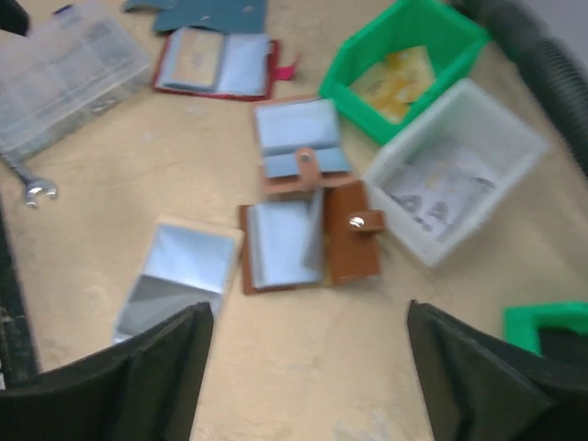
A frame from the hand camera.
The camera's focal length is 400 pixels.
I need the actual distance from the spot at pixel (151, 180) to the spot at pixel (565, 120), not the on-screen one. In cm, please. It's about 44.7 centimeters.
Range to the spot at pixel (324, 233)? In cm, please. Maybe 44.4 centimeters.
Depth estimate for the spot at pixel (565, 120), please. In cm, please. Approximately 35.4 centimeters.
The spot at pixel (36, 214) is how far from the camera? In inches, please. Its depth is about 18.7 inches.
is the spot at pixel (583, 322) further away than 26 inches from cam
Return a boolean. False
